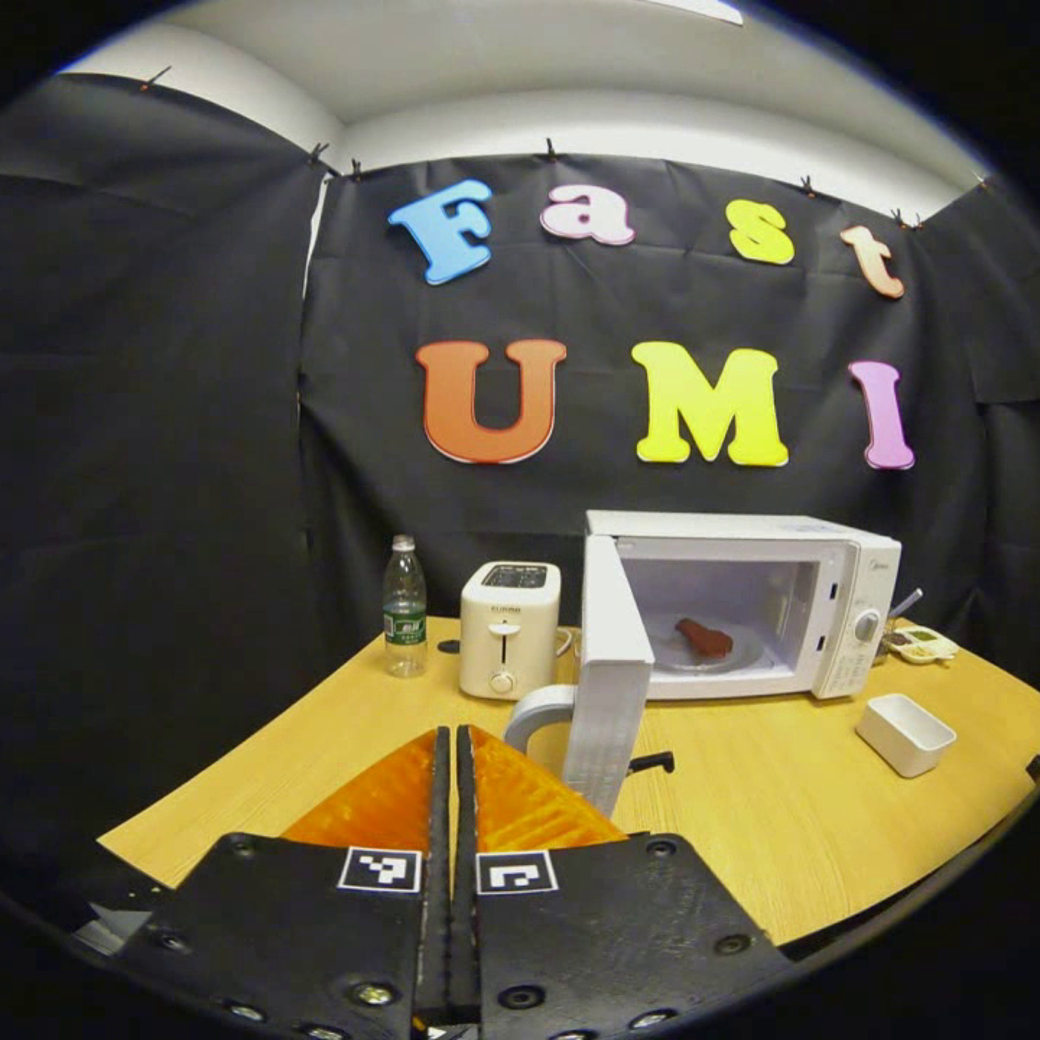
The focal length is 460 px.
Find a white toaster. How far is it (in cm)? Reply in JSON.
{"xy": [510, 594], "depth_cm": 51.1}
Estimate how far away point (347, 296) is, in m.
0.886
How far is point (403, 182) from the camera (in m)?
0.866
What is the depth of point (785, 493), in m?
0.793
